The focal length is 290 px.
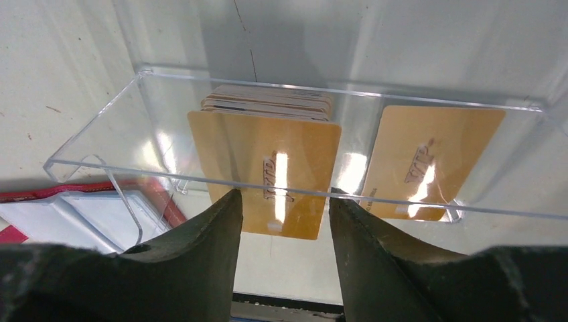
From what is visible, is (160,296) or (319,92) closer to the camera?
(160,296)

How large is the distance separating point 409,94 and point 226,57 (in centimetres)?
8.4

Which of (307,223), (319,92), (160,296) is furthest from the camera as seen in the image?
(307,223)

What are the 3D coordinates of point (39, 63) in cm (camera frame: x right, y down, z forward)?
(-12.1, -4.9, 14.0)

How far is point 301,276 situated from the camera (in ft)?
0.914

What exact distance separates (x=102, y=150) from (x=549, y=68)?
0.234 meters

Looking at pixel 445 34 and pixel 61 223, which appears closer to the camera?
pixel 445 34

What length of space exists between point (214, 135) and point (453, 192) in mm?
137

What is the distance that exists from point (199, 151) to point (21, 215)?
0.645 ft

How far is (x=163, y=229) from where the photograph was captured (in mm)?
220

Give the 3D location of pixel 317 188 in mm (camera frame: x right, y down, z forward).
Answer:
(15, 13, 137)

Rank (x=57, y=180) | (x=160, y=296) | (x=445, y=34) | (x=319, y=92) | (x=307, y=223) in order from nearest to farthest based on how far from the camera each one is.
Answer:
(x=160, y=296) → (x=445, y=34) → (x=319, y=92) → (x=307, y=223) → (x=57, y=180)

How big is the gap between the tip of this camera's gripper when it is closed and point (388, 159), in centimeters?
5.8

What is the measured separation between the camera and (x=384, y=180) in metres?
0.164

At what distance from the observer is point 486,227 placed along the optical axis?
0.634ft

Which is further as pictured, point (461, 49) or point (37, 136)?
point (37, 136)

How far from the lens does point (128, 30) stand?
0.124 meters

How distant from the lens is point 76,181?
0.206m

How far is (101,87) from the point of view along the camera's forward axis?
14.6 cm

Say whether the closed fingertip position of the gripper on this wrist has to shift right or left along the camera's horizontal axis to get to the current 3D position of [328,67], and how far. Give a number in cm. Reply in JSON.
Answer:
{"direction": "right", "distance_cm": 1.9}

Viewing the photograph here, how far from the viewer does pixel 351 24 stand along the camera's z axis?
0.369ft

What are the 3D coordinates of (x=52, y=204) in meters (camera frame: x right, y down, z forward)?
(-0.173, 0.032, 0.211)

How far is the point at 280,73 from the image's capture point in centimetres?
13.0

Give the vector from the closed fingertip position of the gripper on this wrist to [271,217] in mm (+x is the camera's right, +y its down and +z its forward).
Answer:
(-8, 13, 11)

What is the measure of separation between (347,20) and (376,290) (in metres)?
0.096

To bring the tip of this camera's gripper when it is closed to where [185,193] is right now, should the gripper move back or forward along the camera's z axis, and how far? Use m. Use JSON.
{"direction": "forward", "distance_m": 0.052}

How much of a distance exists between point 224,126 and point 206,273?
61 millimetres
